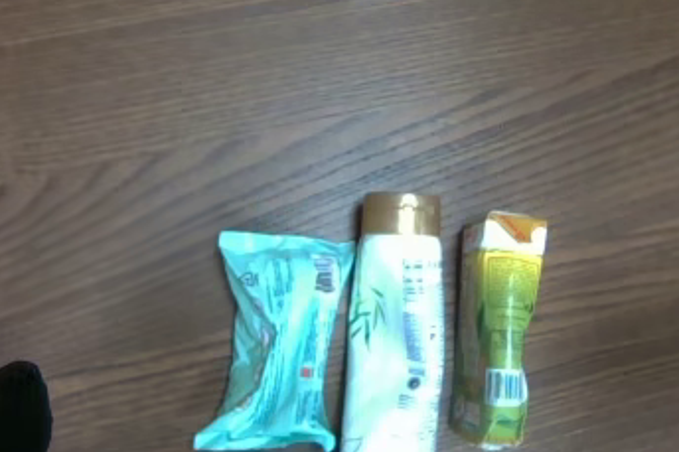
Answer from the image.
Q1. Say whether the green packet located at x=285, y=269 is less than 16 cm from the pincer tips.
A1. No.

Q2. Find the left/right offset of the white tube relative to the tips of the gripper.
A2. Right 1.2 cm.

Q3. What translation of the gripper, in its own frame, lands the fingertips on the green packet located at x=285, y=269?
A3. Left 5.3 cm; down 14.8 cm; forward 24.9 cm.

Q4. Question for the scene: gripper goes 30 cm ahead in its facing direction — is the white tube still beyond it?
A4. No.

